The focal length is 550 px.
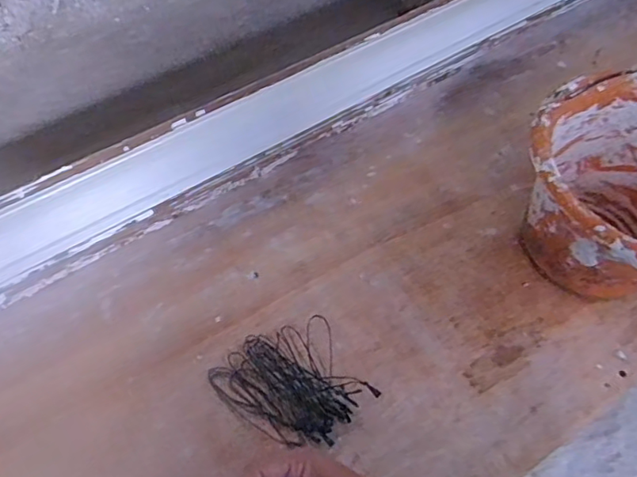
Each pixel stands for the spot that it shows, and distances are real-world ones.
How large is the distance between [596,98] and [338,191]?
311 mm

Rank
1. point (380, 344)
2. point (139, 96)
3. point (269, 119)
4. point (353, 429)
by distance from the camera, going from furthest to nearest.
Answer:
1. point (139, 96)
2. point (269, 119)
3. point (380, 344)
4. point (353, 429)

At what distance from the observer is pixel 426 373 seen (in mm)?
612

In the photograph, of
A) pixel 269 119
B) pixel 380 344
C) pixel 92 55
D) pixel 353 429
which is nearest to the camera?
pixel 353 429

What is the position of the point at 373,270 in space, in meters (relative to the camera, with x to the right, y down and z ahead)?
(0.065, 0.039, 0.676)

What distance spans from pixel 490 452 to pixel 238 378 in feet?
0.882

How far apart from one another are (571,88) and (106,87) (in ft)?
5.462

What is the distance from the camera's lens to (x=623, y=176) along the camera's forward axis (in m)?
0.725

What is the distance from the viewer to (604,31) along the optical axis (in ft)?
3.079

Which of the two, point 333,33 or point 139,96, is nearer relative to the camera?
point 139,96

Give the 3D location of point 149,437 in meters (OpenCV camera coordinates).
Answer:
(-0.166, 0.195, 0.517)

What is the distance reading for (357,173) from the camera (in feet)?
2.469

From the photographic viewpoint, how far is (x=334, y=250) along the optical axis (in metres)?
0.686

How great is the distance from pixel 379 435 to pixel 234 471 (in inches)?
5.95

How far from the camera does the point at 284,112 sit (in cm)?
73.2

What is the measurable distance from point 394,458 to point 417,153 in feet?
1.372

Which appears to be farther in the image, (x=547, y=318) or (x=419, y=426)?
(x=547, y=318)

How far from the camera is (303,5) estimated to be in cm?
229.5

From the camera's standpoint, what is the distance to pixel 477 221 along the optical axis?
2.385ft

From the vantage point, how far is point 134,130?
67.21 inches

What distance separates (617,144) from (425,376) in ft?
1.215

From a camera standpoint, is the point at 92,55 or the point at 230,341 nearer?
the point at 230,341

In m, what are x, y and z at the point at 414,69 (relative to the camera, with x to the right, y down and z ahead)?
(0.130, -0.234, 0.792)
